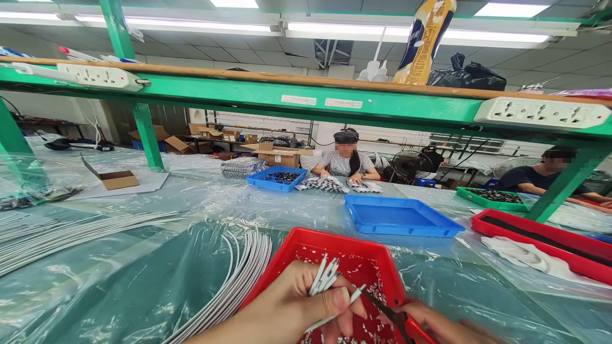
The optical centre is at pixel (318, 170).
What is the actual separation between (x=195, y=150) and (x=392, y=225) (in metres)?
3.852

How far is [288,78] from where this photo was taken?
0.950 feet

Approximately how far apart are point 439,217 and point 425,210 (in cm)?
7.9

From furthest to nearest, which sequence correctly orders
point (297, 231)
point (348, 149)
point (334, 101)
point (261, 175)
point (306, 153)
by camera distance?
point (306, 153) > point (348, 149) > point (261, 175) > point (297, 231) > point (334, 101)

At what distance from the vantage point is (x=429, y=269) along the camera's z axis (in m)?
0.373

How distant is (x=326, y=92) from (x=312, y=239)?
47.1 centimetres

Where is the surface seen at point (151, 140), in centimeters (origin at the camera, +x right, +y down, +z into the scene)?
(-84.0, -20.2, 75.1)

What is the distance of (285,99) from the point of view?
318mm

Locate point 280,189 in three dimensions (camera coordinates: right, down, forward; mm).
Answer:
(-188, 121, 749)

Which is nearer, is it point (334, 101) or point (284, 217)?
point (334, 101)

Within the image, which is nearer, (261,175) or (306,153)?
(261,175)

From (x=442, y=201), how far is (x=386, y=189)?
1.031 feet

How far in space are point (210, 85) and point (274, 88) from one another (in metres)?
0.148

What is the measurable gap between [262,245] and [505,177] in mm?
2199

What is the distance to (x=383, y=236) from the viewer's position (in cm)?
48.8

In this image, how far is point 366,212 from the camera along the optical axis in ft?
2.148

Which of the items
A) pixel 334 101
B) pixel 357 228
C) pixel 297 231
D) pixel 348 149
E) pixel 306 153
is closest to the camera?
pixel 334 101

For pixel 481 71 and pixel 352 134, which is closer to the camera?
pixel 481 71

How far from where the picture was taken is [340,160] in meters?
1.240

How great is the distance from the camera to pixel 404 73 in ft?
0.967

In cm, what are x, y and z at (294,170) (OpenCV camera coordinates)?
(-16.6, -0.2, 108.0)

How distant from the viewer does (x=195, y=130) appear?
2958 mm

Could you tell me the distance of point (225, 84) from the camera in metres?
0.322
